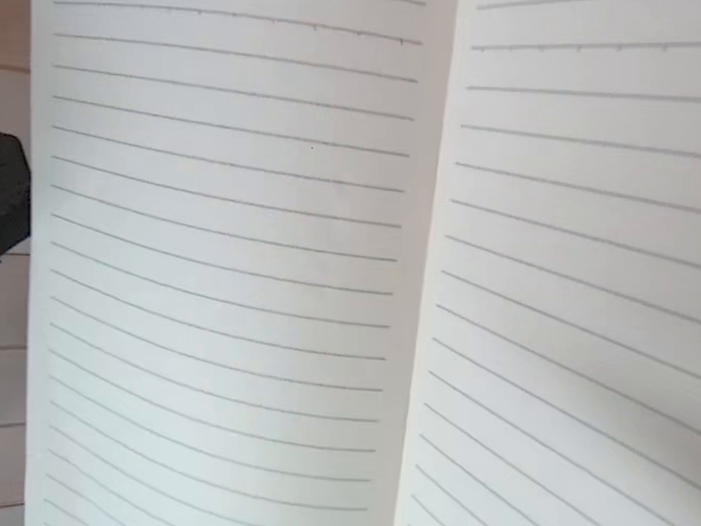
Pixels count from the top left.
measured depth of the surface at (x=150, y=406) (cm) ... 20
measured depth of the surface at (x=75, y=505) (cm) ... 22
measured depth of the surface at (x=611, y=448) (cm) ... 13
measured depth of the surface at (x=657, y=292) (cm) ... 12
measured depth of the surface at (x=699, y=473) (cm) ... 11
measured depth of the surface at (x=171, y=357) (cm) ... 20
